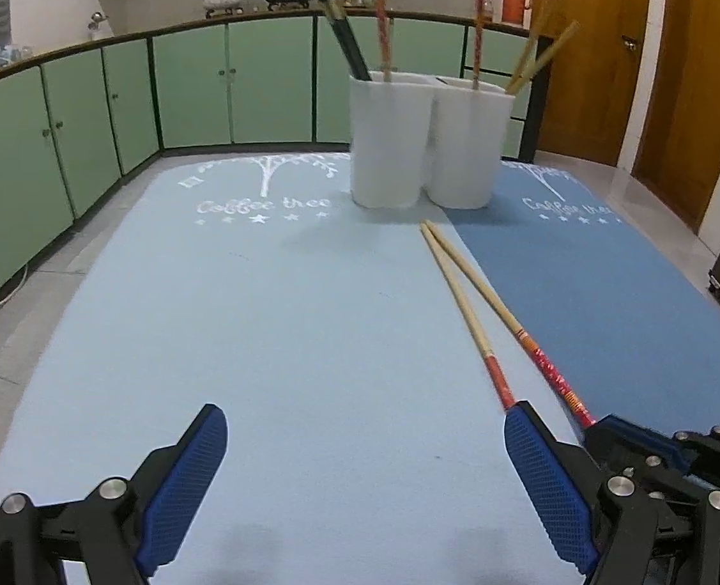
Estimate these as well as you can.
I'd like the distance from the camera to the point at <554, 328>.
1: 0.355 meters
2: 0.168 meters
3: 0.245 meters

3

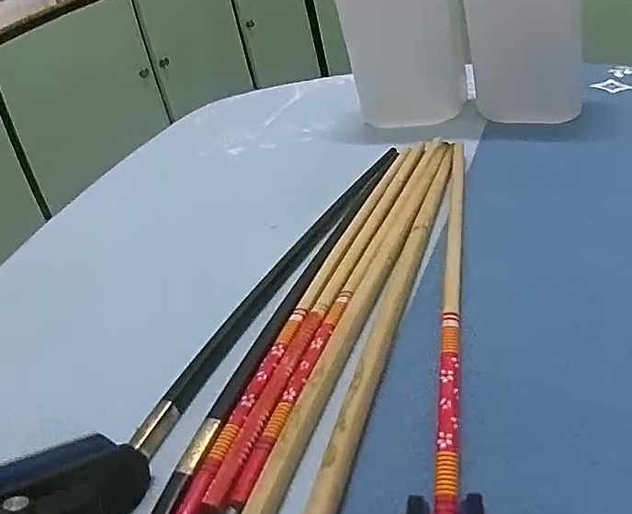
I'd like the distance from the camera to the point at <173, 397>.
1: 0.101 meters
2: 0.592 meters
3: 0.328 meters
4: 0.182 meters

4

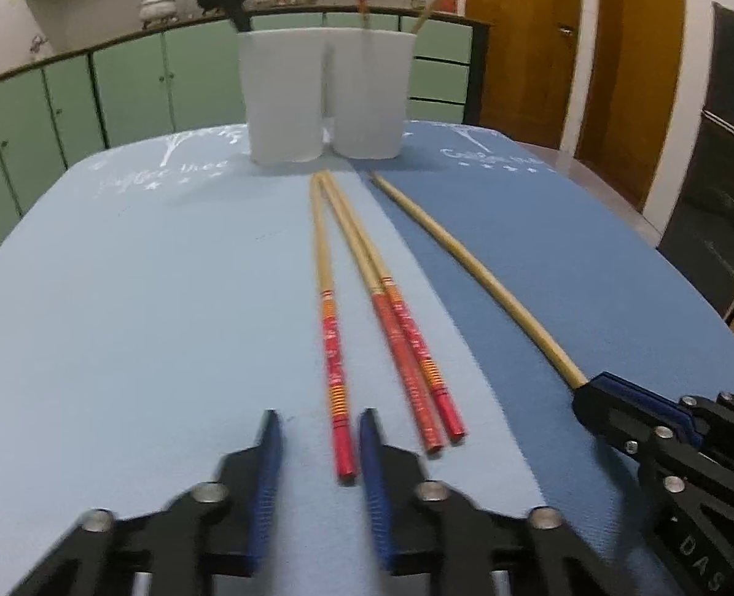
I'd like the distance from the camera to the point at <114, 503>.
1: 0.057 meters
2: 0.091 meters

2

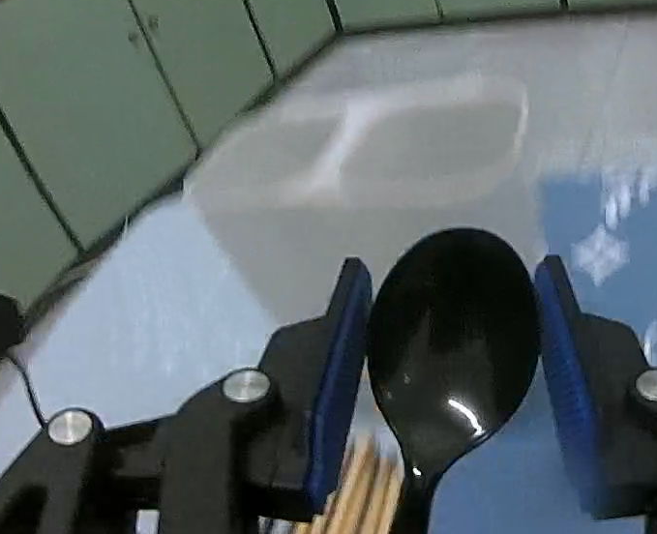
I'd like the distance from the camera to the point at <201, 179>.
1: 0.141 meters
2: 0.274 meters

2

